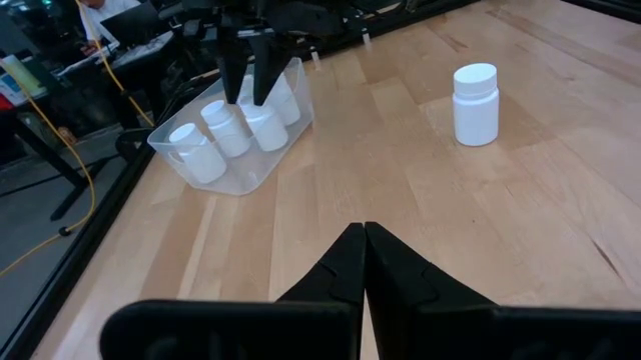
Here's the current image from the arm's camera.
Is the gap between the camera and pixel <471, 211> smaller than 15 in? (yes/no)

Yes

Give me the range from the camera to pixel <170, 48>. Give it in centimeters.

Around 192.4 cm

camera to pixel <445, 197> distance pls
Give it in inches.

Around 11.3 in

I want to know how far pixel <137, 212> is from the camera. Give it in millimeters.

Around 433 mm

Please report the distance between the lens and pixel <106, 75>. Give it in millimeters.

Around 1969 mm

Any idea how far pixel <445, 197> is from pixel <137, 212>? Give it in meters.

Around 0.388 m

